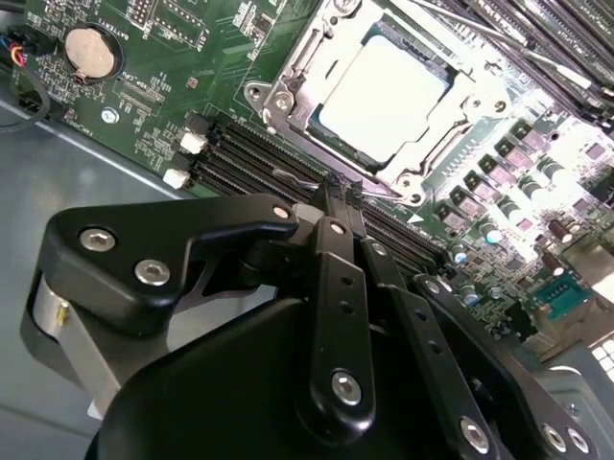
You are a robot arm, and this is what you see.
1. dist the dull grey cpu located at (x=383, y=91) to the thin square silver cpu cover located at (x=306, y=67) in inches? Just the number.
1.3
2. How far should the jaws open to grab the dull grey cpu located at (x=383, y=91) in inches? Just the number.
1.7
3. I want to know how far the thin square silver cpu cover located at (x=306, y=67) is from the camera. Answer in inches. Just the number.
6.2
4. i need the depth for the dull grey cpu located at (x=383, y=91)
Answer in inches. Just the number.
6.3
